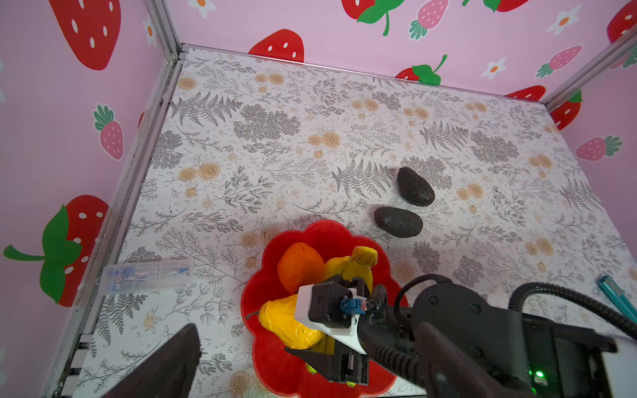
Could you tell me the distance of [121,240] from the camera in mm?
373

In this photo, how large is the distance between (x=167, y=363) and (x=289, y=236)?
303 mm

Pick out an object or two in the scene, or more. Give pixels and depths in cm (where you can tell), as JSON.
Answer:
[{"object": "clear plastic box", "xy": [146, 275]}, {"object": "red flower-shaped fruit bowl", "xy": [320, 231], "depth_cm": 38.9}]

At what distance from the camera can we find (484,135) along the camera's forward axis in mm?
605

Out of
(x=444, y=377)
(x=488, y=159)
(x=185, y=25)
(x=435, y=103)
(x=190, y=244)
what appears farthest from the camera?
(x=435, y=103)

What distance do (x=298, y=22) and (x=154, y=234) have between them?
0.539 m

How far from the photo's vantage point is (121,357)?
1.027 ft

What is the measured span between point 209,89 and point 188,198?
0.269 meters

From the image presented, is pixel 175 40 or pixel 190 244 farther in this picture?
pixel 175 40

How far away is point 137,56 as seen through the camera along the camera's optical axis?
482 millimetres

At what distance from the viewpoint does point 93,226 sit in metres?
0.392

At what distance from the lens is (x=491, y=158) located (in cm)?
57.6

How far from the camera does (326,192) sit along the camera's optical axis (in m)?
0.464

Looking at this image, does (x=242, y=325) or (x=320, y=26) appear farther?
(x=320, y=26)

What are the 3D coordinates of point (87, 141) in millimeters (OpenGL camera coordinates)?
(-387, 105, -385)

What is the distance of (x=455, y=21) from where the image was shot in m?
0.559

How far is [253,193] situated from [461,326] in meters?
0.371

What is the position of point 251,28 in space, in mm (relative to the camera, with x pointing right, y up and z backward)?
(-145, 401, -538)
